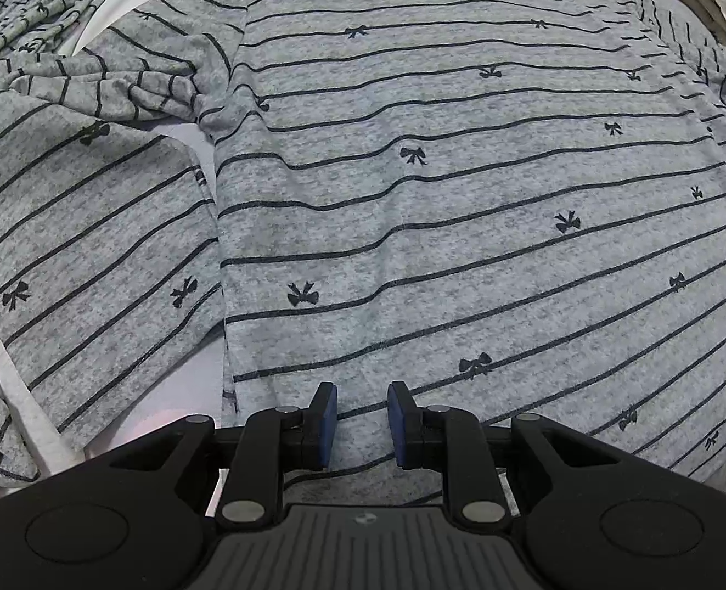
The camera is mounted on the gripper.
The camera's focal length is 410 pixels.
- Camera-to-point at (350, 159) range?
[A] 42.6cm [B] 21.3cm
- B
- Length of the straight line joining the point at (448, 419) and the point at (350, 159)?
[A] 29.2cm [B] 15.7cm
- B
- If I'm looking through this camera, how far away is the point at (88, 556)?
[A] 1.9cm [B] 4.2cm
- B
